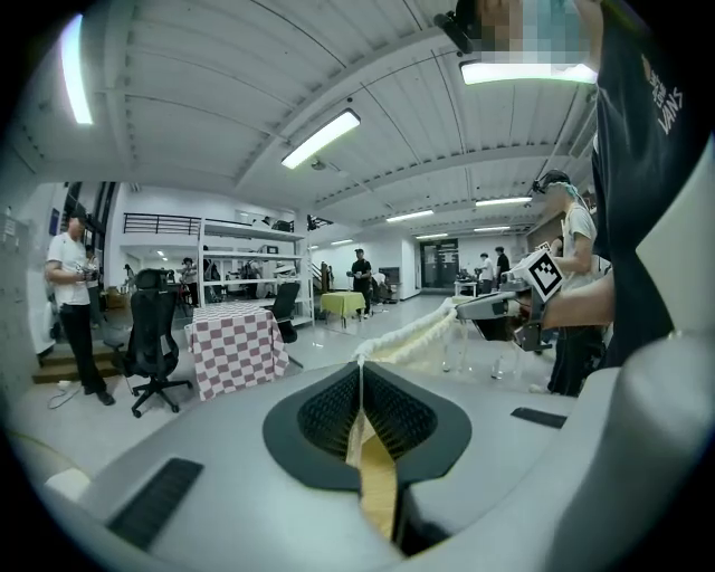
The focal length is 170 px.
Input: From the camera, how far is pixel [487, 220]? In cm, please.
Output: about 450.7 cm
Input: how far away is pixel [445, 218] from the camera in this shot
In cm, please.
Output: about 484.4 cm
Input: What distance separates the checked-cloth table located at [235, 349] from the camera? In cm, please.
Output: about 104.6 cm
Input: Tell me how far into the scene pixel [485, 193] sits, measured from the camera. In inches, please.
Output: about 125.3 in
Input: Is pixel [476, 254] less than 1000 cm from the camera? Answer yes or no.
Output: yes
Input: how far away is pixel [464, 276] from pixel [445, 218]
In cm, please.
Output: about 193.8 cm
